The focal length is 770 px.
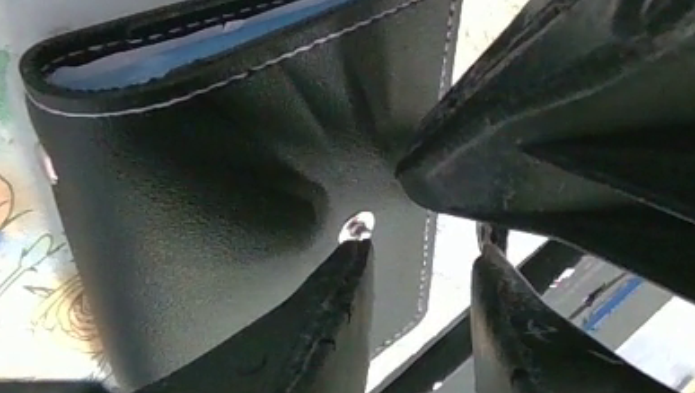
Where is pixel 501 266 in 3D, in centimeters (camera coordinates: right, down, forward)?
(2.5, 1.1, 12.5)

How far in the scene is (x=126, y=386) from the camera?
0.516 ft

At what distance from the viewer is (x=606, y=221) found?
0.121m

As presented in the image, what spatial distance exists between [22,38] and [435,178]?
0.218ft

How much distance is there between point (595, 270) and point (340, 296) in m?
0.221

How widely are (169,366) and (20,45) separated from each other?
0.069m

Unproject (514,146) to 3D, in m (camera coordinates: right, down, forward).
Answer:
(0.025, -0.007, 0.113)

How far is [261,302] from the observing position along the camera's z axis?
15.8 centimetres

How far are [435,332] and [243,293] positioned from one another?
119 millimetres

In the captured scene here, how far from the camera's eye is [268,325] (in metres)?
0.101

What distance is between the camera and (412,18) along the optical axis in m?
0.133

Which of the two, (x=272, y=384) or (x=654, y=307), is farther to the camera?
(x=654, y=307)

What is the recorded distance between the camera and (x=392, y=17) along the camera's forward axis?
12.9 cm

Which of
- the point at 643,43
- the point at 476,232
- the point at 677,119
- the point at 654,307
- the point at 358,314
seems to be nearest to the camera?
the point at 643,43

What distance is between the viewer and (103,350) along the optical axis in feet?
0.497

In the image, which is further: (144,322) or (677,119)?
(144,322)

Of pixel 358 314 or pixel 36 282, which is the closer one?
pixel 358 314

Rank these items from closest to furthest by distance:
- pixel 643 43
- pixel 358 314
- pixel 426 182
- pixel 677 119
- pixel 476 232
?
pixel 643 43 → pixel 677 119 → pixel 358 314 → pixel 426 182 → pixel 476 232

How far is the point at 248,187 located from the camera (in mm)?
132

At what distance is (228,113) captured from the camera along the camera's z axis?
119mm

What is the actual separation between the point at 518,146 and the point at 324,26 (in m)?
0.036

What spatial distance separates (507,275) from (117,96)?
62 millimetres

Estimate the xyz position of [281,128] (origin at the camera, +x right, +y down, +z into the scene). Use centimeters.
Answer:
(-1.1, -1.1, 12.8)
